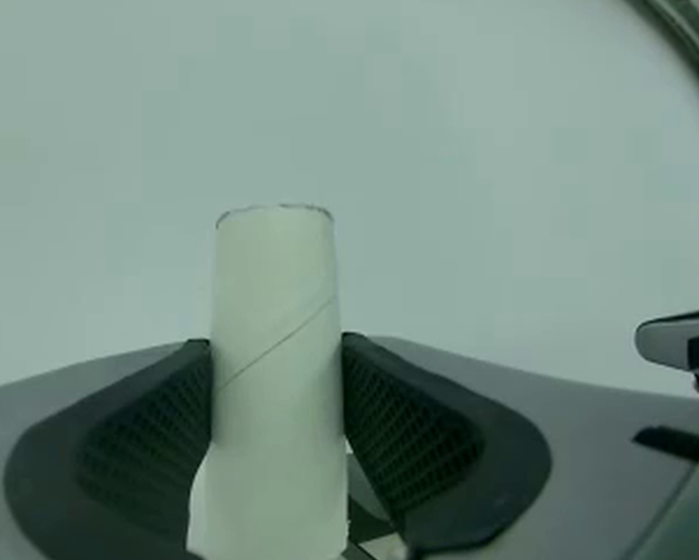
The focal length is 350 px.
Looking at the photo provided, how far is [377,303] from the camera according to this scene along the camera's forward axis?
1.135ft

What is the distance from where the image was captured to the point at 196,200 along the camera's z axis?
27.6cm

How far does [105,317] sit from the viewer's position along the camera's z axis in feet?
0.799

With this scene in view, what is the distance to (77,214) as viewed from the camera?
0.229 m

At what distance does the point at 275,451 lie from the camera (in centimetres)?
11.4

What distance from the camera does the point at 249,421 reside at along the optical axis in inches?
4.45
